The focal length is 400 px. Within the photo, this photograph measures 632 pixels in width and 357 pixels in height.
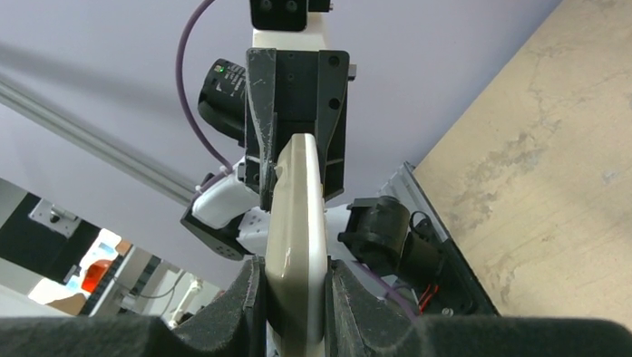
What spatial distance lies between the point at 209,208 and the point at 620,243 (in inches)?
18.66

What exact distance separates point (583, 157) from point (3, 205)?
3.548 metres

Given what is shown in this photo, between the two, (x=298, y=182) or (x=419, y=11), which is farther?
(x=419, y=11)

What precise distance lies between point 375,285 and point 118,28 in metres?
0.619

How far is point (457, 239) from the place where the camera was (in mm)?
558

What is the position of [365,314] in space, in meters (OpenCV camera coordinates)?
(0.010, 0.029, 0.083)

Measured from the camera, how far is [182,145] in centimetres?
76.1

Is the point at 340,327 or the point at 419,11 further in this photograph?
the point at 419,11

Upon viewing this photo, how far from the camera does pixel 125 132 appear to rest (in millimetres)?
747

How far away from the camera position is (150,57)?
2.258 ft

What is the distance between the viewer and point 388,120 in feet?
2.506

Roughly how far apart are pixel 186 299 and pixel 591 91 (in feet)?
4.756

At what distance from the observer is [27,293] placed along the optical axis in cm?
263.8

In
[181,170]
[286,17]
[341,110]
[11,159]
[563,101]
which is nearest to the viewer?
[341,110]

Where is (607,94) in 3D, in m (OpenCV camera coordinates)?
(0.346, -0.099, 0.473)

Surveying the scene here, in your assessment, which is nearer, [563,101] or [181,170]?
[563,101]

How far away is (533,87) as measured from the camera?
595 mm

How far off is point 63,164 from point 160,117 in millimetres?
309

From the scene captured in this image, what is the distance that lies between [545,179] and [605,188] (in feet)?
0.246

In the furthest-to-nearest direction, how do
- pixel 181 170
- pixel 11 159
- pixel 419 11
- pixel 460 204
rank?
pixel 11 159 > pixel 181 170 > pixel 419 11 > pixel 460 204

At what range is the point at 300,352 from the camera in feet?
0.393

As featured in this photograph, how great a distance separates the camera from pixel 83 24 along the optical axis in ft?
2.168

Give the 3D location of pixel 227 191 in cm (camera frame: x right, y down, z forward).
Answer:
(-11.6, 1.7, 51.2)
